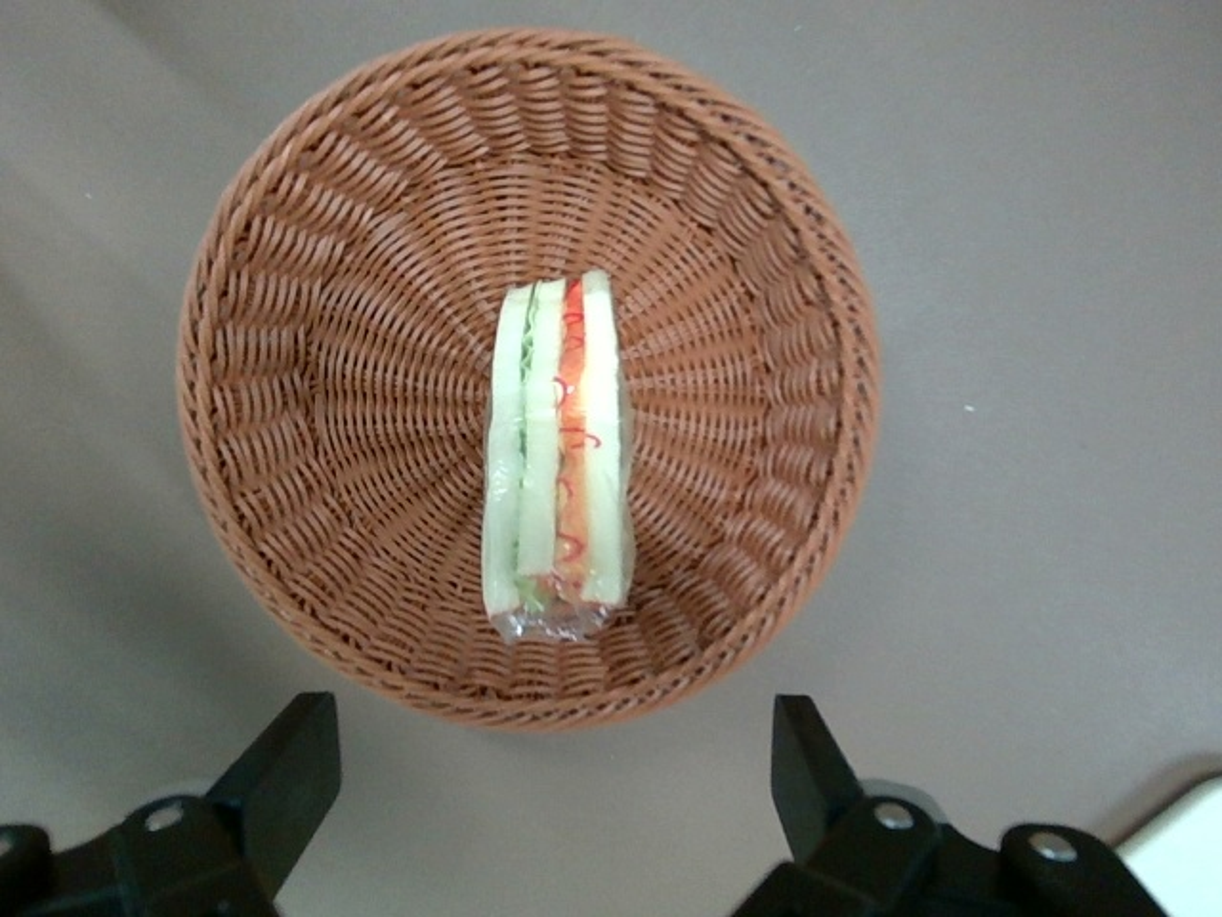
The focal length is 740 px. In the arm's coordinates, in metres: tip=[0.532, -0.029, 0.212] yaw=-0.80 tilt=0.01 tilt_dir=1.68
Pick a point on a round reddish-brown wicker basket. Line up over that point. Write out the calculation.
Round reddish-brown wicker basket: pixel (249, 381)
Spot straight below the gripper: (582, 581)
Gap right in the image ≈ -0.152 m
Gap up in the image ≈ 0.065 m
Image right, in the arm's axes = (cos(yaw), sin(yaw)) = (cos(-0.80), sin(-0.80)) = (0.697, -0.717)
Image up, in the arm's axes = (-sin(yaw), cos(yaw)) = (0.717, 0.697)
Move = gap right * image right + gap up * image up = -0.152 * (0.697, -0.717) + 0.065 * (0.717, 0.697) = (-0.059, 0.154) m
Goal = tip + move = (0.532, -0.029) + (-0.059, 0.154) = (0.473, 0.125) m
Distance to move = sqrt((-0.059)^2 + 0.154^2) = 0.165 m
Lined up before moving (within 0.02 m)? 0.165 >= 0.02, so no
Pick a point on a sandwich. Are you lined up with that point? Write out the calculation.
Sandwich: pixel (562, 461)
Spot straight below the gripper: (582, 581)
Gap right in the image ≈ -0.008 m
Gap up in the image ≈ 0.037 m
Image right, in the arm's axes = (cos(yaw), sin(yaw)) = (cos(-0.80), sin(-0.80)) = (0.697, -0.717)
Image up, in the arm's axes = (-sin(yaw), cos(yaw)) = (0.717, 0.697)
Move = gap right * image right + gap up * image up = -0.008 * (0.697, -0.717) + 0.037 * (0.717, 0.697) = (0.021, 0.032) m
Goal = tip + move = (0.532, -0.029) + (0.021, 0.032) = (0.553, 0.003) m
Distance to move = sqrt(0.021^2 + 0.032^2) = 0.038 m
Lined up (within 0.02 m)? 0.038 >= 0.02, so no
